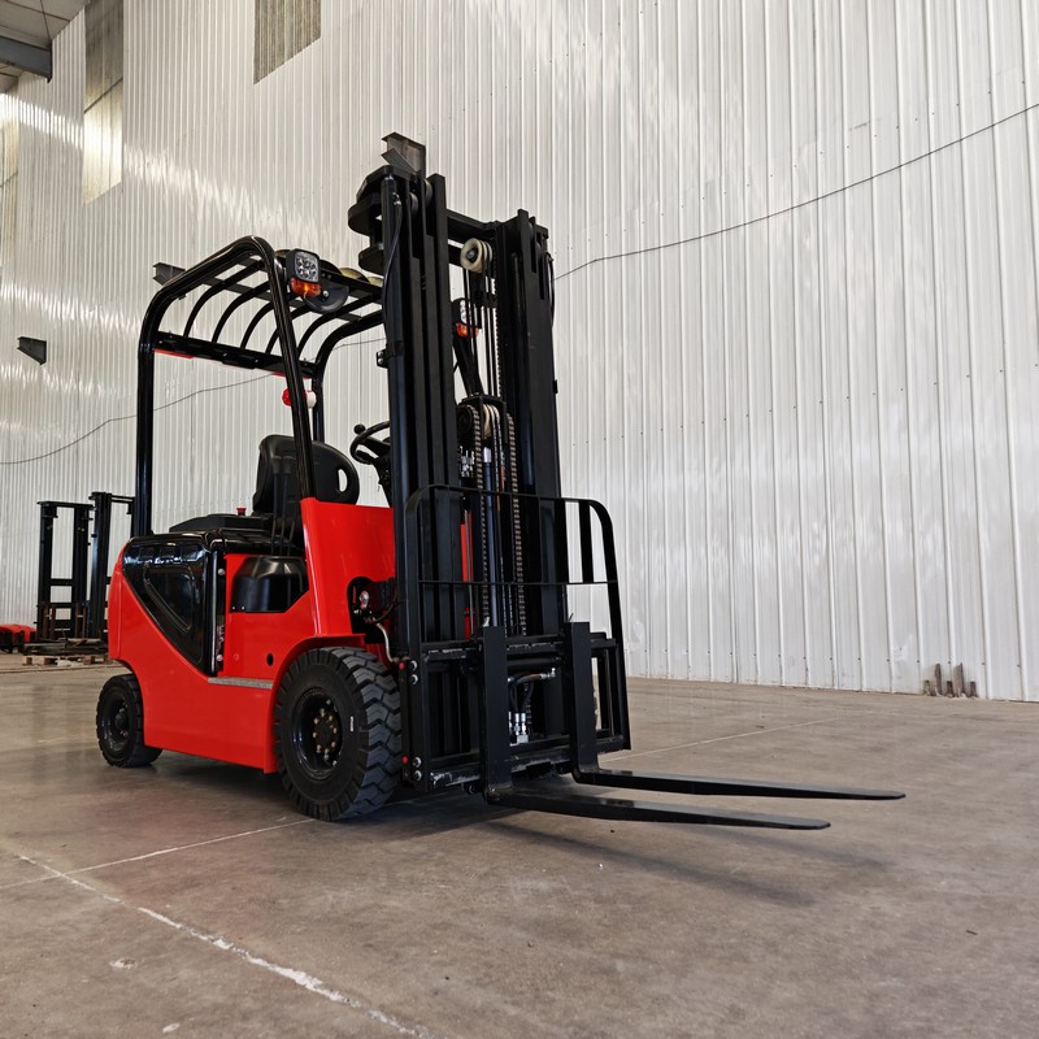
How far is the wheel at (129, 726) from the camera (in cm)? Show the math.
Opposite edges: (112, 676), (142, 767)
True size: about 41.0 cm
Size in pixels = sqrt((142 - 112)^2 + (767 - 676)^2) = 96 px
Focal length: about 960 px
Depth = focal length * true size / size in pixels = 960 * 41.0 / 96 = 410.0 cm
